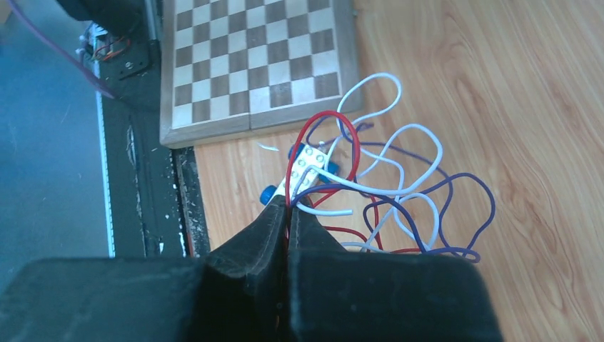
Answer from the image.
<question>Is it the spot at column 32, row 228 or the spot at column 475, row 134 that's farther from the camera?</question>
<answer>spot at column 32, row 228</answer>
<question>In terms of depth, which comes first from the camera: the spot at column 73, row 156 or the spot at column 395, row 143?</question>
<answer>spot at column 395, row 143</answer>
<question>Farther one, the spot at column 443, row 207 or the spot at column 188, row 117?</question>
<answer>spot at column 188, row 117</answer>
<question>Is the spot at column 203, row 83 more distant from the camera than 670 millimeters? Answer yes or no.</question>
<answer>no</answer>
<question>how far away is the spot at column 32, row 228 from the spot at column 203, row 83
(Unit: millimeters) Leave out the unit.</question>
<answer>388</answer>
<question>Estimate the true distance between the spot at column 188, row 117 and the spot at column 395, row 143. (Unit: millimeters) Leave out the unit.</question>
<answer>280</answer>
